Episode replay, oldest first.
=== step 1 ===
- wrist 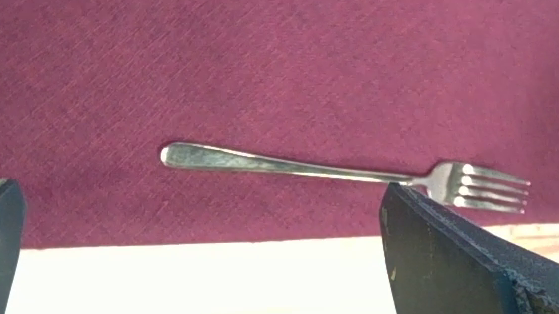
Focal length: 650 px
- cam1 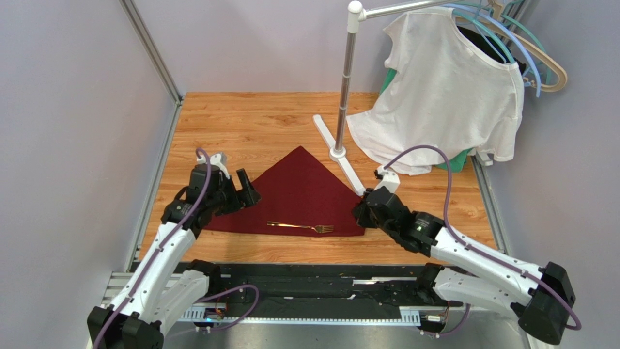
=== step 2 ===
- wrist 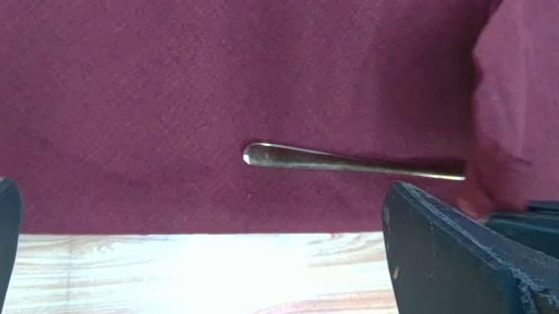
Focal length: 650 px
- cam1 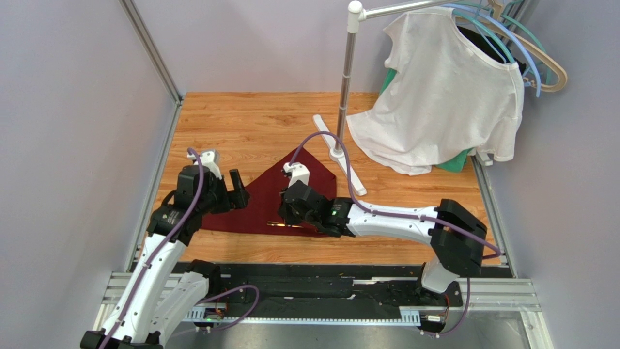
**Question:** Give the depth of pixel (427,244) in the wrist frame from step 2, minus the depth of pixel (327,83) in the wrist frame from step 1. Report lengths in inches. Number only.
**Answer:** -7.4

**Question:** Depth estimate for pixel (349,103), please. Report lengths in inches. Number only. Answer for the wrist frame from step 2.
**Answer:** 13.5

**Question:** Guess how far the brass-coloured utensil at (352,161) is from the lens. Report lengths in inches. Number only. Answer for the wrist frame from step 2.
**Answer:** 13.7

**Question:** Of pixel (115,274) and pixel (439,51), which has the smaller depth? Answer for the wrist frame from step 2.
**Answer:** pixel (115,274)

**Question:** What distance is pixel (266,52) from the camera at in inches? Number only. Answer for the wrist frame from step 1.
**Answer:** 11.5

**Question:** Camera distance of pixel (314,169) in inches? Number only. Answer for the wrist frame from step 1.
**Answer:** 12.6

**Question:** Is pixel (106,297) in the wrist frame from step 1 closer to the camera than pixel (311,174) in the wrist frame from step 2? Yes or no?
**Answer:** Yes.

